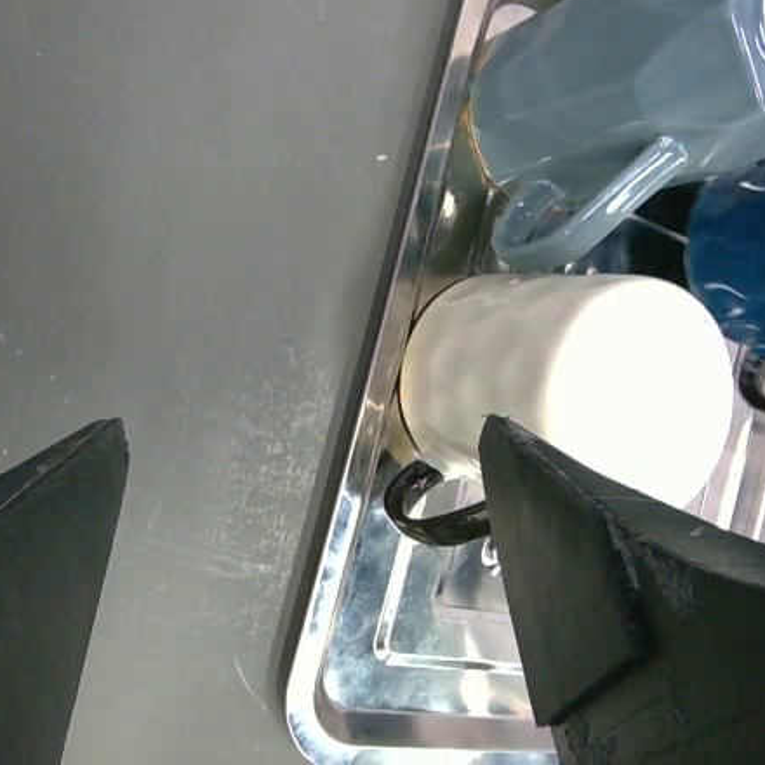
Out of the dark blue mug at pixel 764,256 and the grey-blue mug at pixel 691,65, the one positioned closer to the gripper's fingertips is the grey-blue mug.
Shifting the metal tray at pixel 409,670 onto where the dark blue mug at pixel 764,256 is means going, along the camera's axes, 0.13 m to the right, 0.18 m up and 0.03 m back.
